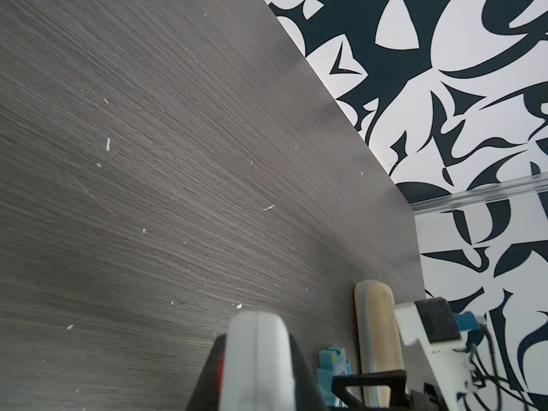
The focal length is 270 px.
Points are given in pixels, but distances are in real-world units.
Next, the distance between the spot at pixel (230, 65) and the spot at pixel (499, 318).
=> 86.1 centimeters
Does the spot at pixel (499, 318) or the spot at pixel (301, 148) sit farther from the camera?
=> the spot at pixel (499, 318)
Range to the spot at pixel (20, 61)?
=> 15.9 centimeters
